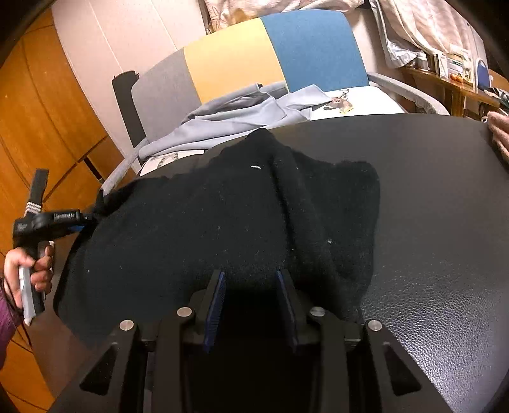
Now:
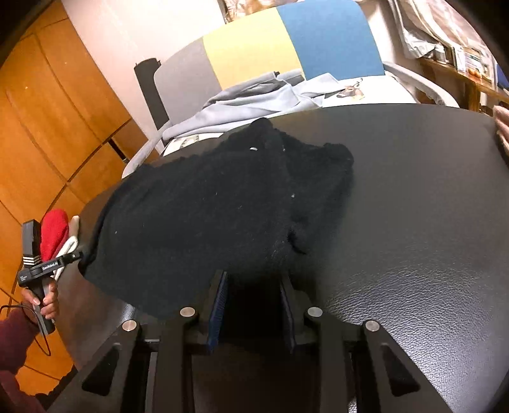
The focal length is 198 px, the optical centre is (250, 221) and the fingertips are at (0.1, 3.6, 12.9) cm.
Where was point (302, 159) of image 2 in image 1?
[322, 178]
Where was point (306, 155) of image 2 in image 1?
[327, 174]
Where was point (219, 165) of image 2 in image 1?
[216, 185]
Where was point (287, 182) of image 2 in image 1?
[310, 202]
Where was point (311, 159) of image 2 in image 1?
[334, 179]
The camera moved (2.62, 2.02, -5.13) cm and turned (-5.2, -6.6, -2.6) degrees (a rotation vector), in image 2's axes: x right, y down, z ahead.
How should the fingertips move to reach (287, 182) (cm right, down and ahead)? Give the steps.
Match in image 1: (310, 202)
Lens distortion: small
Without the rotation = (310, 202) rotated by (5.2, 6.6, 2.6) degrees = (338, 186)
Disparity in x = 338 - 287 = 51 px
Pixels from centre = 338 - 250 = 88 px
Depth = (focal length × move right - pixels from centre × move ahead) / disparity = (198 × 2.62 - 88 × (-5.13)) / 51 = (518.76 - (-451.44)) / 51 = 970.2 / 51 = 19.0 cm
Right of the camera ≈ 3.6 cm
Down from the camera ≈ -3.9 cm
From the fingertips = (right, down, depth) - fingertips = (3.6, -3.9, 19.0) - (0.1, 3.6, 12.9) = (3.5, -7.5, 6.1) cm
Would closing now pinch that exact spot? no
